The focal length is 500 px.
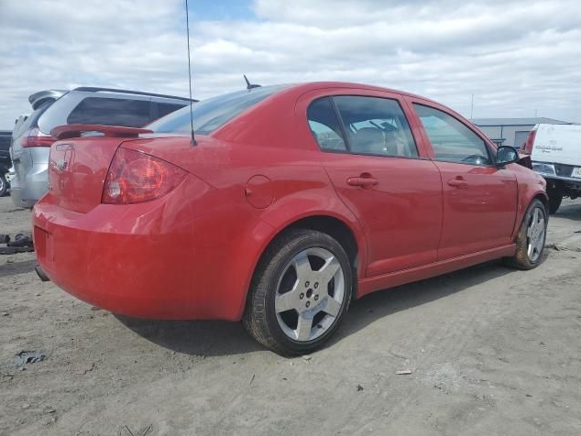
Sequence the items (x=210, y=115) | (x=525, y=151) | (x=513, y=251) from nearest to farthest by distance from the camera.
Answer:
(x=210, y=115) → (x=513, y=251) → (x=525, y=151)

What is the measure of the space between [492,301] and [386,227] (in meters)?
1.28

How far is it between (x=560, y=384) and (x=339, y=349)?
1185mm

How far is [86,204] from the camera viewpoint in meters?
2.60

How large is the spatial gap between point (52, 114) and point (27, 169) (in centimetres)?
76

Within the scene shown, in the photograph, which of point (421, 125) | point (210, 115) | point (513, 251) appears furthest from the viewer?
point (513, 251)

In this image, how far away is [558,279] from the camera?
15.0 feet

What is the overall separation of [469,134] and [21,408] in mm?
3767

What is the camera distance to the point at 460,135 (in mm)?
4198

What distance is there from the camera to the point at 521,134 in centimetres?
3286

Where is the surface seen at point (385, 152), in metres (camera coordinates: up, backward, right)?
(0.45, -3.46, 0.66)

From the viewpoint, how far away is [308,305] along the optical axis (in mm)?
2917

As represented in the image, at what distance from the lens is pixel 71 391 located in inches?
98.4

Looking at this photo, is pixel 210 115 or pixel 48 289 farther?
pixel 48 289

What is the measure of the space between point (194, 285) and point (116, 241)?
433mm

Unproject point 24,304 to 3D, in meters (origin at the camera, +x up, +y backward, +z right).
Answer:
(-0.65, -3.79, -2.01)

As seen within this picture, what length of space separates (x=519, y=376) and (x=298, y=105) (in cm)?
196

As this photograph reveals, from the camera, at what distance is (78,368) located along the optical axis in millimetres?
2737

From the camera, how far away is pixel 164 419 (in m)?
2.26

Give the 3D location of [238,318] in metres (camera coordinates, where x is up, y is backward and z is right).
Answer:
(-0.54, -2.71, -0.28)

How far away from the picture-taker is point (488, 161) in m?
4.33

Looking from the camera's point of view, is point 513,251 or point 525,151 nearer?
point 513,251

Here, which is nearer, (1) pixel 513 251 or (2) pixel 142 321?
(2) pixel 142 321
